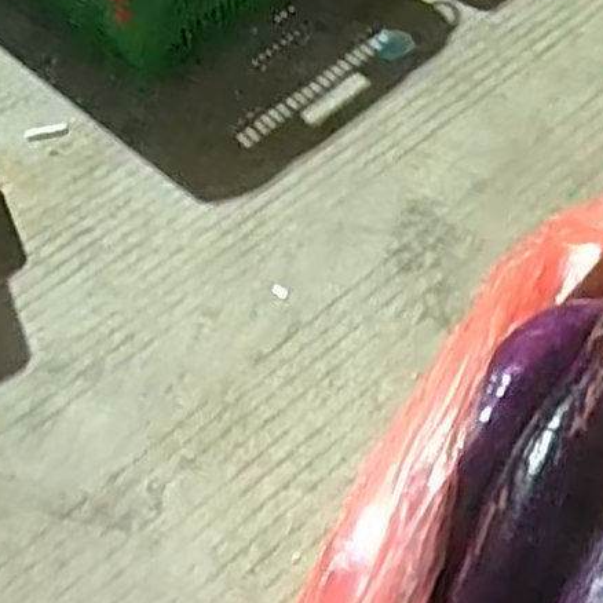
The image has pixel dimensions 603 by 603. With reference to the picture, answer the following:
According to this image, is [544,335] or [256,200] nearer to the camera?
[544,335]

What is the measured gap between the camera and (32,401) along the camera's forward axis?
1109mm

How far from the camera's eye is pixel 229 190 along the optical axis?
1236mm

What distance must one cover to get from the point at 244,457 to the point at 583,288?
42.7cm

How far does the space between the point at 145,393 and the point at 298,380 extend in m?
0.162

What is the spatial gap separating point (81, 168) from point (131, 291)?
0.705 feet

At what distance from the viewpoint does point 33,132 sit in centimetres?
133.6

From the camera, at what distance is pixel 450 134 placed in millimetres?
1260

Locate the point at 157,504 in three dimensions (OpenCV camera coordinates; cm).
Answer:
(-13.8, 19.4, 100.8)

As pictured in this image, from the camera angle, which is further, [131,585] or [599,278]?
[131,585]

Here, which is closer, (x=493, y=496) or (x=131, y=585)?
(x=493, y=496)

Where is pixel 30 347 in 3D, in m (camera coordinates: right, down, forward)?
(-0.299, 0.049, 1.145)

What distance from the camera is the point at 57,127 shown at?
1339 millimetres

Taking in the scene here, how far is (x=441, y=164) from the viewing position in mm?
1227

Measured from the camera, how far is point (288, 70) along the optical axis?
1415mm

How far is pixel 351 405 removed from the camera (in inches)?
41.23

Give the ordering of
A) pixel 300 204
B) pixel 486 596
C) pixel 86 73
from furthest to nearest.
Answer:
pixel 86 73, pixel 300 204, pixel 486 596

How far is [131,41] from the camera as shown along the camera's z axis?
4.255 feet

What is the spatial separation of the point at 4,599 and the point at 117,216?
0.462 m

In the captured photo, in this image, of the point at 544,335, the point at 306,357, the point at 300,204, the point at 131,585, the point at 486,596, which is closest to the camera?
the point at 486,596

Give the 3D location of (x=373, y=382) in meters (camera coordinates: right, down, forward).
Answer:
(0.075, 0.082, 1.059)

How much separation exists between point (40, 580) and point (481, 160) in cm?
67.6

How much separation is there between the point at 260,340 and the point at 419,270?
19.3cm
